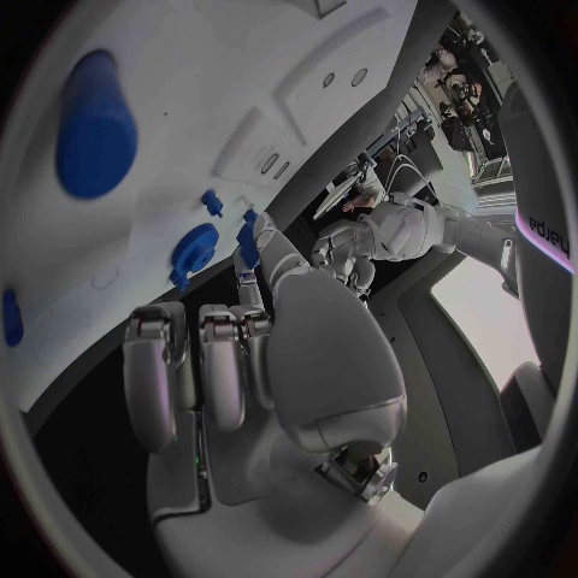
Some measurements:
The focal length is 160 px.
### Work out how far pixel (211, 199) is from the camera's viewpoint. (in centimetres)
12.3

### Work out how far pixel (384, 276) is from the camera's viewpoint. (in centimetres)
268.0

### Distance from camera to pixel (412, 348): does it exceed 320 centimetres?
no

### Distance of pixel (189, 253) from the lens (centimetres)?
15.5

